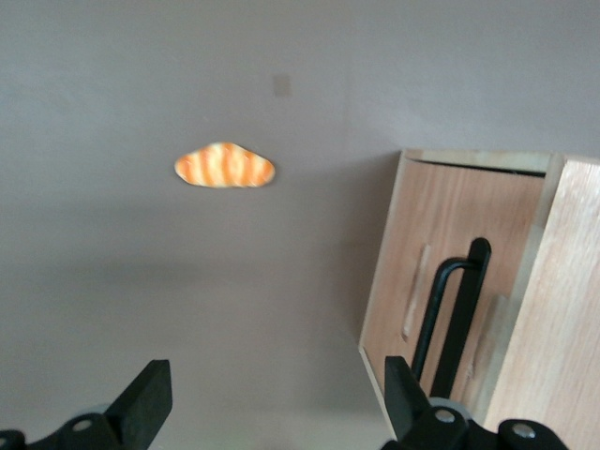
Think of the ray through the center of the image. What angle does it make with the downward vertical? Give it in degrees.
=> around 13°
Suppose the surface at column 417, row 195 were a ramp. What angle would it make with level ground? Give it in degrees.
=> around 90°
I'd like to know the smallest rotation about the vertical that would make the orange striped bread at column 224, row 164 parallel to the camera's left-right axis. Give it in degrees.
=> around 1°
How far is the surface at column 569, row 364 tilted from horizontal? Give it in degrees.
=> around 2°
